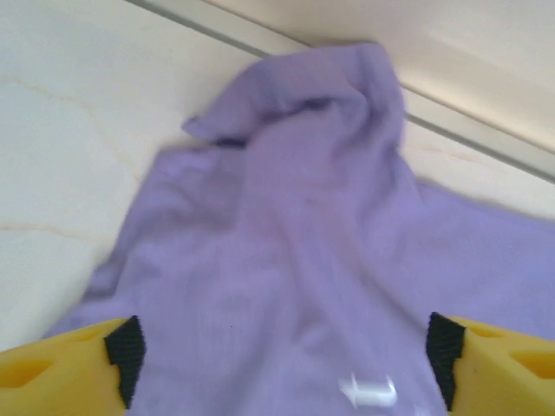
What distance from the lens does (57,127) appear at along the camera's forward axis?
22.1 cm

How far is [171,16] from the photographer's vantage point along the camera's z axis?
0.815 feet

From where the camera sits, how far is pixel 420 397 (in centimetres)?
23.0

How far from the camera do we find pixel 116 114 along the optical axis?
0.752ft

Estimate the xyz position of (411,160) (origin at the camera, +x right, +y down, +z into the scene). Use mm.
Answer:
(102, -36, 261)

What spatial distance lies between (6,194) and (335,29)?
9.85 inches

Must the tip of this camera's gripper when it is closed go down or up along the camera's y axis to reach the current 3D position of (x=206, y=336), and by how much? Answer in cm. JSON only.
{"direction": "down", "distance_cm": 4.7}

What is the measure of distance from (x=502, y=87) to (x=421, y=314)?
17.7 centimetres

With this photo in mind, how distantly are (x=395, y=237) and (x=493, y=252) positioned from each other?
8.2cm

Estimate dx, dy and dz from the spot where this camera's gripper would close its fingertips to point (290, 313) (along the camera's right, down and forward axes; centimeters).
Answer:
(0.7, 3.5, 13.2)

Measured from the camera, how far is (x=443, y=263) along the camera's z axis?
25.0 cm

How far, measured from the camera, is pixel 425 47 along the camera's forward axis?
24.1 centimetres

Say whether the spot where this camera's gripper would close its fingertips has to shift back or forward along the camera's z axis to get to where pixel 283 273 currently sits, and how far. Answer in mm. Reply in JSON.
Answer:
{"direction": "forward", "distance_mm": 136}

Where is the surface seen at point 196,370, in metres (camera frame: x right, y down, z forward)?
(-0.051, 0.101, 0.210)

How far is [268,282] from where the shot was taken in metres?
0.227

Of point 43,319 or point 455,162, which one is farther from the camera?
point 455,162

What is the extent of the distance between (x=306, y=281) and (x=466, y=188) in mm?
147

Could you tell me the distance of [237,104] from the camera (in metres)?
0.245

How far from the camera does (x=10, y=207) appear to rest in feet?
0.685

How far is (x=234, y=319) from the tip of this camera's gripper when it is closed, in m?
0.134

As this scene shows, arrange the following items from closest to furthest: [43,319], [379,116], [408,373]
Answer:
[43,319]
[408,373]
[379,116]

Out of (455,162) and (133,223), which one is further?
(455,162)

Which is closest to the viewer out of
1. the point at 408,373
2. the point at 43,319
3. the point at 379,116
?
the point at 43,319

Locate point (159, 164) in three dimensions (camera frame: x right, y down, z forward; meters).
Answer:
(-0.080, -0.029, 0.228)

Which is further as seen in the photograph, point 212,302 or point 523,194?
point 523,194

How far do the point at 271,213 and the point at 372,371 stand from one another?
0.126 m

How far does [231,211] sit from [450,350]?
6.67 inches
